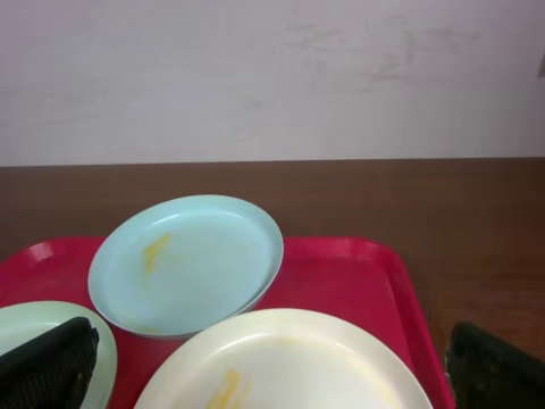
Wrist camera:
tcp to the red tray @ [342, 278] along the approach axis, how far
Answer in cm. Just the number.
22.8
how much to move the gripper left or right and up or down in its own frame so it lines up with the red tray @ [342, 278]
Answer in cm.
right 7.0 and down 14.7
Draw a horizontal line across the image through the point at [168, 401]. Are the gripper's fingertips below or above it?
above
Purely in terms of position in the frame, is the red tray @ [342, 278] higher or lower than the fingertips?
higher
